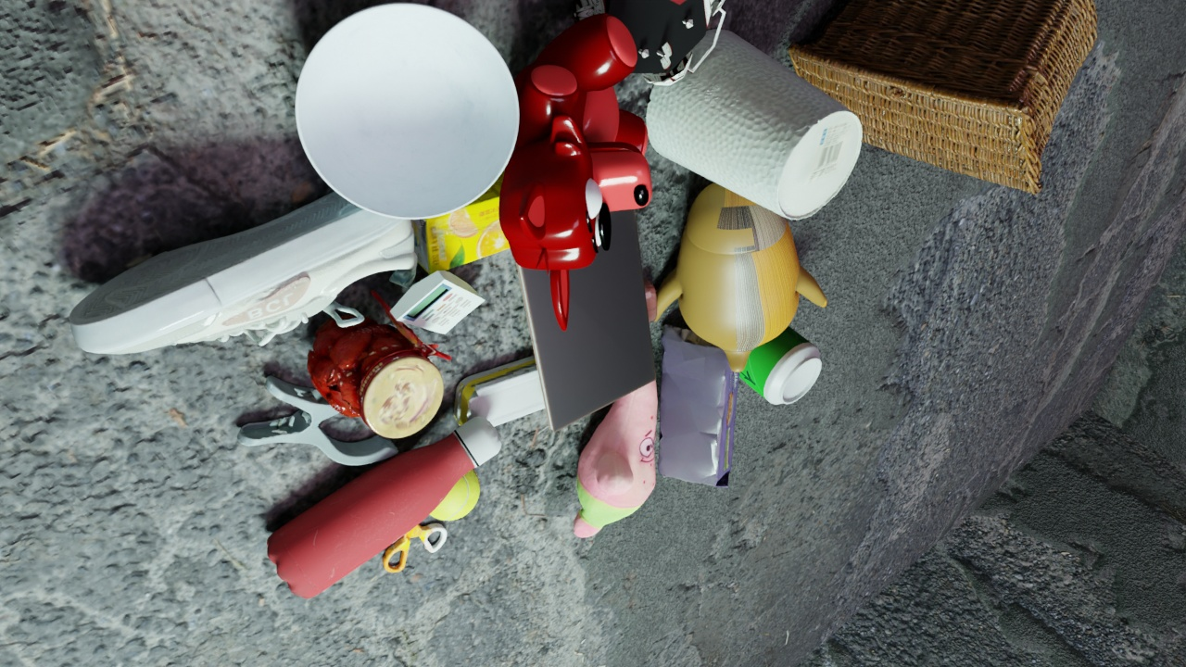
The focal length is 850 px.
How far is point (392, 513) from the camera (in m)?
0.79
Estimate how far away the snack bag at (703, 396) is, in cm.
103.6
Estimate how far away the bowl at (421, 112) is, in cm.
58.8
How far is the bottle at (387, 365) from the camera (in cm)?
70.1
